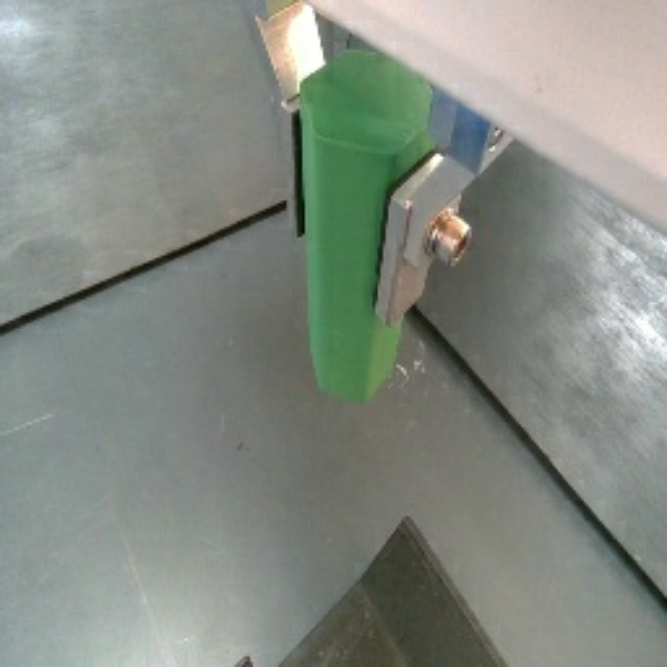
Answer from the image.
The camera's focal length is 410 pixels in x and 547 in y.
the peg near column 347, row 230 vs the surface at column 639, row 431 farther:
the surface at column 639, row 431
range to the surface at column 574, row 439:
27.5 centimeters
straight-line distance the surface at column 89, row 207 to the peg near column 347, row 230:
26.5 centimeters
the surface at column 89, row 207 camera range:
31.1 centimeters
